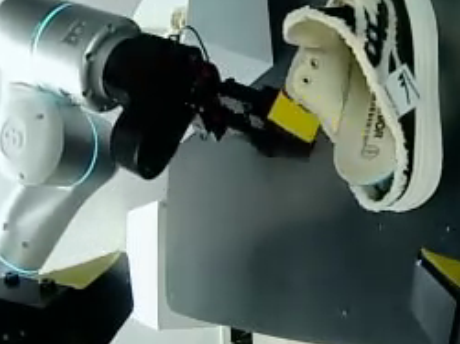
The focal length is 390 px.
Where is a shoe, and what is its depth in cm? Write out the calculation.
Position in the image: (360, 108)
Edge pixels: (286, 85), (437, 79)
Size in the image = √((437 − 286)² + (85 − 79)²) = 151 px
True size ≈ 13.4 cm
Distance from the camera = focal length × true size ÷ size in the image = 390 × 13.4 ÷ 151 = 34.6 cm
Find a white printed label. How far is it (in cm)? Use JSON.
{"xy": [402, 83], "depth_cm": 29.5}
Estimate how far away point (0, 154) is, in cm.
32.4
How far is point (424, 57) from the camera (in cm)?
32.0
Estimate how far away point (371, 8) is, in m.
0.313
